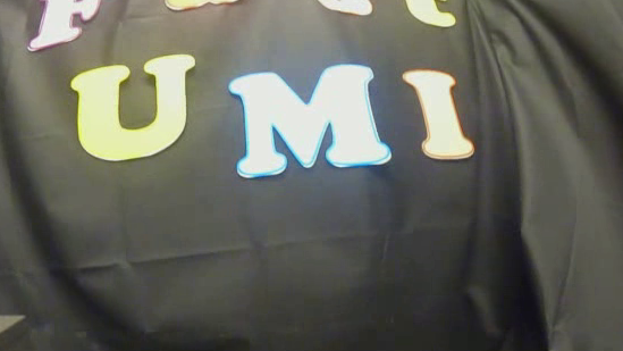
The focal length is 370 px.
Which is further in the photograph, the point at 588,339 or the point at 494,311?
the point at 494,311

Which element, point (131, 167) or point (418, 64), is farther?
point (418, 64)

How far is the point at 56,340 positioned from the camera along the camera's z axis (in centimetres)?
69.5

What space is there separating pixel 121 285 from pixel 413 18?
1200mm

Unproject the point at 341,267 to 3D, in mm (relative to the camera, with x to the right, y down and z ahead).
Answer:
(72, 246, 851)

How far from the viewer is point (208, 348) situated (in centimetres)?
76.9

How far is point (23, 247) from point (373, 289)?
910mm

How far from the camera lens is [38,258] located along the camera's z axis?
0.74 meters

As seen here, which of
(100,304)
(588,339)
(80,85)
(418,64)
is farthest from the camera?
(418,64)

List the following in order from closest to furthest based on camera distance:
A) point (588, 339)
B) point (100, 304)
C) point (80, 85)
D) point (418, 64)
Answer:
1. point (588, 339)
2. point (100, 304)
3. point (80, 85)
4. point (418, 64)

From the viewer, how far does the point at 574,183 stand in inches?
29.61

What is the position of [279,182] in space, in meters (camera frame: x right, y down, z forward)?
(-0.074, 0.017, 0.875)

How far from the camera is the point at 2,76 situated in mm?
775

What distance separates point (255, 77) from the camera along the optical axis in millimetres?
924

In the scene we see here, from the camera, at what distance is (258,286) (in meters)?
0.81

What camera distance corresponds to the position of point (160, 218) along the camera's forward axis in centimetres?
82.6

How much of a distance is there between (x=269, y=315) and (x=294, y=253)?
0.584 feet

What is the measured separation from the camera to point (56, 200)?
2.541 feet

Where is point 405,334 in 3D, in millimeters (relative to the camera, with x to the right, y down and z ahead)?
(256, 454, 858)

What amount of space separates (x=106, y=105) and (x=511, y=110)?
107.6 cm

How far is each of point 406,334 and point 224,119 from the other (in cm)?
77.8

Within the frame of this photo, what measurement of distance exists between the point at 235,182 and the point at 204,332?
0.42 m

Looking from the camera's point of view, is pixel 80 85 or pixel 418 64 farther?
pixel 418 64
